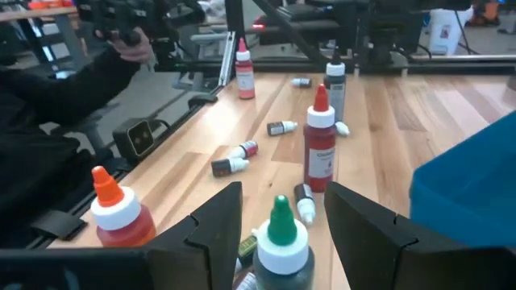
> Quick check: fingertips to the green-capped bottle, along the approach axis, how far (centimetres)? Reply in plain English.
Roughly 0.9 centimeters.
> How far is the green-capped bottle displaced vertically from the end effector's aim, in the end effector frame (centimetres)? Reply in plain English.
Move 3.5 centimeters down.
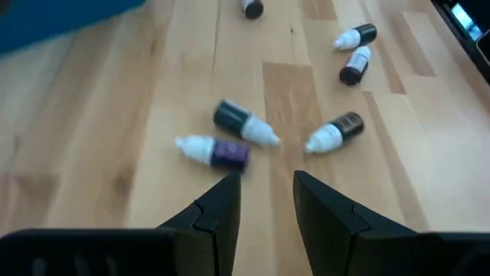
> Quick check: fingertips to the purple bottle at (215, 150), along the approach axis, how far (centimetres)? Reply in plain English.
Roughly 4.5 centimeters.
